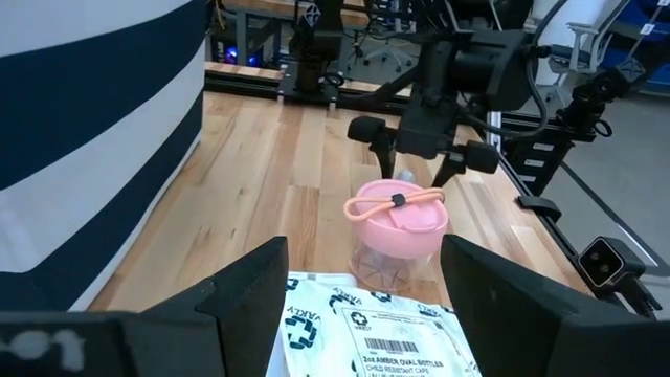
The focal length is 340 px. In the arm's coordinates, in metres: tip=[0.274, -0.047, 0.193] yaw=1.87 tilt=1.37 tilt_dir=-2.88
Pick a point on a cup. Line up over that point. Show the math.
Cup: at (398, 225)
Spot straight below the gripper: below the picture
Gap right in the picture ~ 0.061 m
Gap up in the picture ~ 0.161 m
Picture right, in the arm's axes = (cos(yaw), sin(yaw)) = (cos(1.87), sin(1.87)) = (-0.295, 0.956)
Picture up, in the arm's axes = (-sin(yaw), cos(yaw)) = (-0.956, -0.295)
Move = gap right * picture right + gap up * picture up = 0.061 * (-0.295, 0.956) + 0.161 * (-0.956, -0.295) = (-0.172, 0.011) m
New position = tip + move = (0.274, -0.047) + (-0.172, 0.011) = (0.102, -0.036) m
Length of the move = sqrt((-0.172)**2 + 0.011**2) = 0.172 m
Lined up before moving (within 0.02 m)? 0.172 >= 0.02, so no
